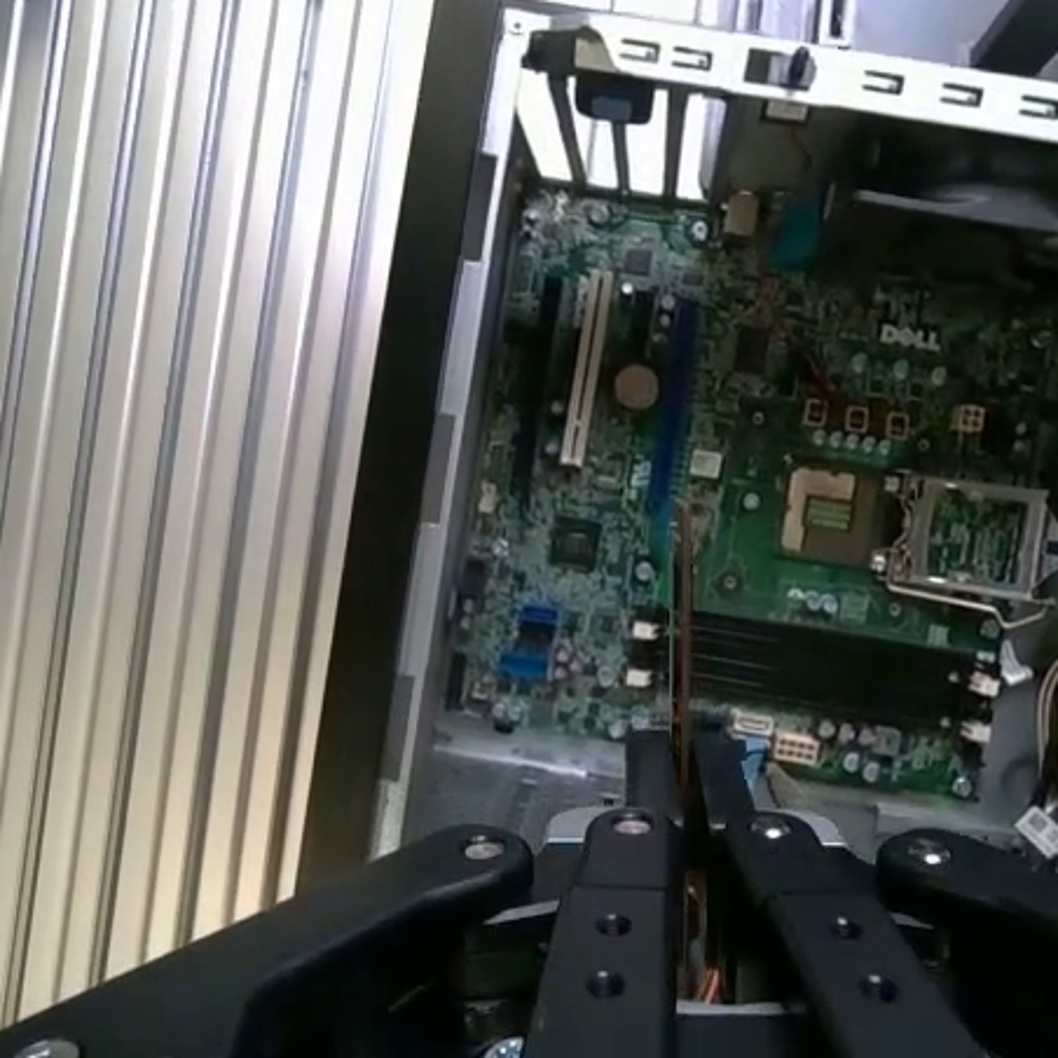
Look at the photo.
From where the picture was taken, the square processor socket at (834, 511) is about 41.4cm away.
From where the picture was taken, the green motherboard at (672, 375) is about 41.2cm away.
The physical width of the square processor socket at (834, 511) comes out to 4.4cm.
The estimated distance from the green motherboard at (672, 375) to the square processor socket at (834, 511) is 9.4cm.
